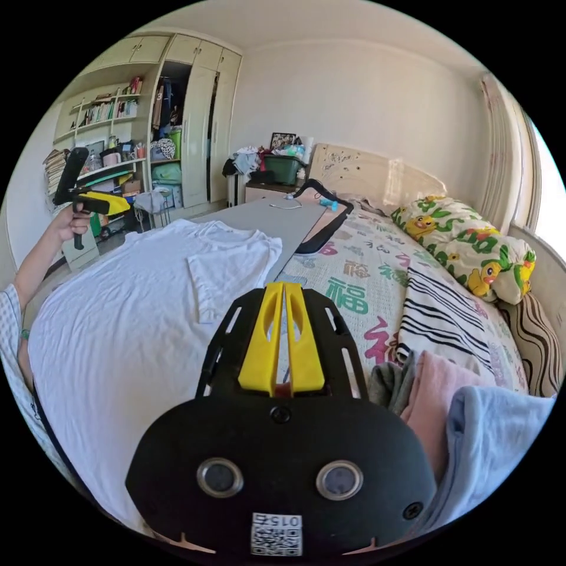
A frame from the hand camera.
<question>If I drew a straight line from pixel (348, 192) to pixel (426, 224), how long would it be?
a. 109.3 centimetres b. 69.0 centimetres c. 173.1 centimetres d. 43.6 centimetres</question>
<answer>a.</answer>
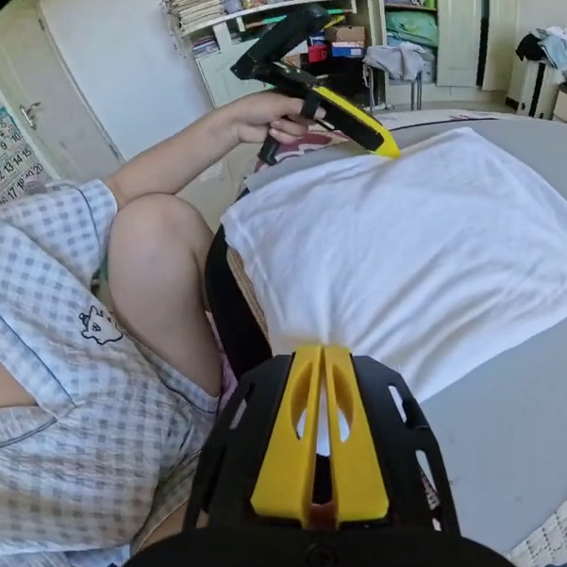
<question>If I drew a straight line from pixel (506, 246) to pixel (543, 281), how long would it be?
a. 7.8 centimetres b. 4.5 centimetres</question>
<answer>b.</answer>
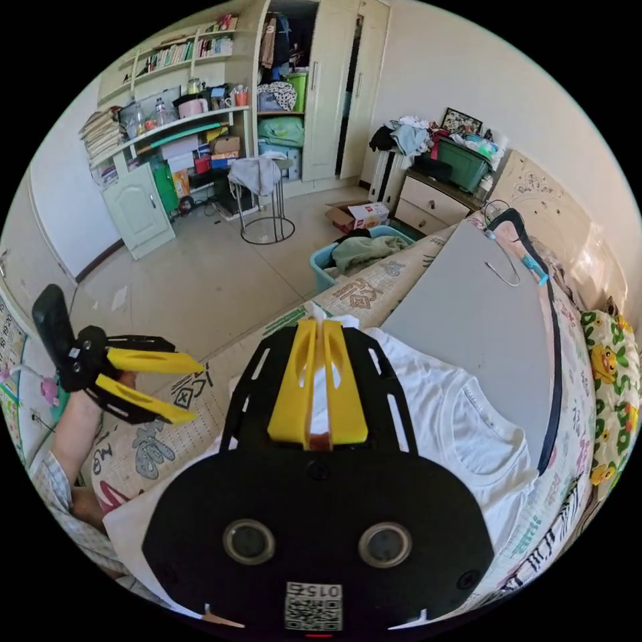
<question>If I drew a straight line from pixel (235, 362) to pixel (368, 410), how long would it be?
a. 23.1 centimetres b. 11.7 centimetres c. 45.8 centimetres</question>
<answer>a.</answer>
